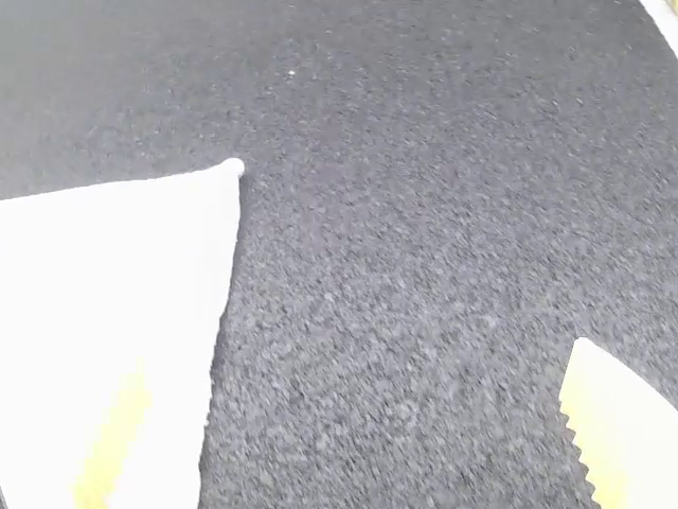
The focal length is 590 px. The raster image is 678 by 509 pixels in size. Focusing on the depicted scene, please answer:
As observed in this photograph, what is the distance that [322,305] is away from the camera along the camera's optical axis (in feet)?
0.800

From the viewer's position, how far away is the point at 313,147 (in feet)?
0.973

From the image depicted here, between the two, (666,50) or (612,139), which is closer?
(612,139)

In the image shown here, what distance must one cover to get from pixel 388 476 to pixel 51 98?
376mm

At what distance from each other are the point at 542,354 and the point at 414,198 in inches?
3.74

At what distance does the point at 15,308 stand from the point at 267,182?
160 millimetres

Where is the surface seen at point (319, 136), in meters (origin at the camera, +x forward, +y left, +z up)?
(0.300, 0.014, 0.067)

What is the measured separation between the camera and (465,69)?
0.312 m

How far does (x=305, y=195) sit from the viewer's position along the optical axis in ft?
0.917

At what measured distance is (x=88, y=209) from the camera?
30.5 centimetres

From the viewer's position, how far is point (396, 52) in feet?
1.085

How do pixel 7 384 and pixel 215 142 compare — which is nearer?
pixel 7 384

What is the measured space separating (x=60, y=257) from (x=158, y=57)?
0.174 m

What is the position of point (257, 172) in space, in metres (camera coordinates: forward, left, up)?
(0.294, 0.045, 0.047)

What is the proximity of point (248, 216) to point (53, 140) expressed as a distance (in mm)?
187

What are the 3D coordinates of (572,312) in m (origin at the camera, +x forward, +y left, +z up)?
(0.221, -0.091, -0.019)

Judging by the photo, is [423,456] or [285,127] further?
[285,127]

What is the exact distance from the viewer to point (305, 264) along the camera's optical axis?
10.12 inches

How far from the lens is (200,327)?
0.815 ft

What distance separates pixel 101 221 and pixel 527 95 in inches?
9.56

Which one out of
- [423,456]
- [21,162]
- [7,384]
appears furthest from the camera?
[21,162]

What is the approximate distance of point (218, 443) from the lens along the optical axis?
0.711 feet

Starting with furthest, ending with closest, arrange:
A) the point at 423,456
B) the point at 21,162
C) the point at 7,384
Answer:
the point at 21,162
the point at 7,384
the point at 423,456
